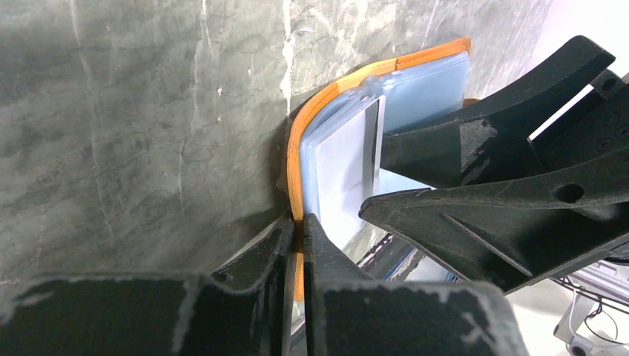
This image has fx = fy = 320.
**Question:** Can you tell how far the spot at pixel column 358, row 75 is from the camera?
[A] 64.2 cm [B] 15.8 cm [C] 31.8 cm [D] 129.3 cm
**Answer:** [B]

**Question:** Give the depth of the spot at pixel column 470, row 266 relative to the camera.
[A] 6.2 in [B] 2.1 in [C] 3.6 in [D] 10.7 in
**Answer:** [A]

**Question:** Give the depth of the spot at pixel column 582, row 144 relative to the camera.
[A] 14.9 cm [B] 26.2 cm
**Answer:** [A]

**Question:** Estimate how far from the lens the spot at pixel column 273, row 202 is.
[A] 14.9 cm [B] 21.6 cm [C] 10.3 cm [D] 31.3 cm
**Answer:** [A]

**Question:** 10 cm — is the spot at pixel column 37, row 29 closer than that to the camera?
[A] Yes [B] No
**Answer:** [A]

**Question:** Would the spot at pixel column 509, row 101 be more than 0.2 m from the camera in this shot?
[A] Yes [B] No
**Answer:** [B]

